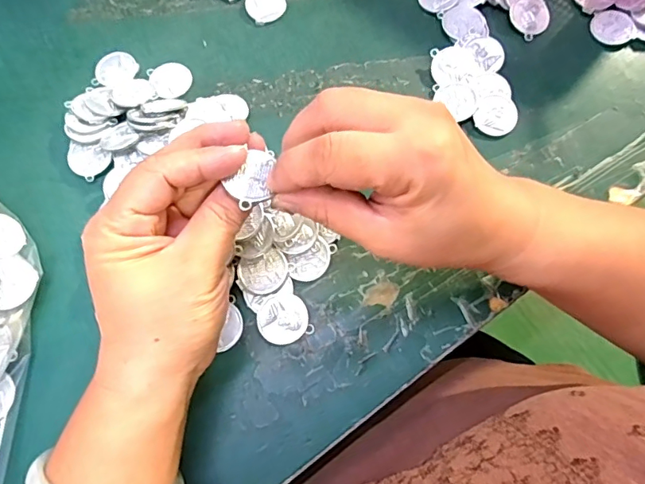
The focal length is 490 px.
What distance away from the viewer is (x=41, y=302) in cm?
29.4

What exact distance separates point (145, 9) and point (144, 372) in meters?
0.282

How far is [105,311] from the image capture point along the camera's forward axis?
0.692 ft

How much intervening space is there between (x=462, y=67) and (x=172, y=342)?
0.860 feet

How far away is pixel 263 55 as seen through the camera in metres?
0.350

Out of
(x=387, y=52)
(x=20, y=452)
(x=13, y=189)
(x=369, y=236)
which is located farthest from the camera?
(x=387, y=52)

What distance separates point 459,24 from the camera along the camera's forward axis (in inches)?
13.72

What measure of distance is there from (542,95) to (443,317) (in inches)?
6.81

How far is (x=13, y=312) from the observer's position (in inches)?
11.11

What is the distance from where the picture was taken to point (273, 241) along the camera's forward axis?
29.6 centimetres

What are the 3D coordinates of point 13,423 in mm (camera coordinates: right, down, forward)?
(-170, 99, 272)

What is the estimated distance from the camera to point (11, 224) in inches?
11.94

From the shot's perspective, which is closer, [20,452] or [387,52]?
[20,452]

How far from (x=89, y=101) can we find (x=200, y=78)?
7.7 centimetres

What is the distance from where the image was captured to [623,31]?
0.349m

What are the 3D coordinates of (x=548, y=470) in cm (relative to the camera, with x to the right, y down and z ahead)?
(8.6, 8.7, 19.7)

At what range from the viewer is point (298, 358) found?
0.945 feet

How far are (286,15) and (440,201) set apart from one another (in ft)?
0.775

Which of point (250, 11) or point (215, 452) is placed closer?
point (215, 452)

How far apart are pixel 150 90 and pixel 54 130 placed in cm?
7.2

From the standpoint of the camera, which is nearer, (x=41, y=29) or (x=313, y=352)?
(x=313, y=352)

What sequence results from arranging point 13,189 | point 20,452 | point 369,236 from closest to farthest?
point 369,236 → point 20,452 → point 13,189

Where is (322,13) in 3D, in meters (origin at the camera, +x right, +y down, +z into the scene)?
(0.000, -0.170, 0.357)
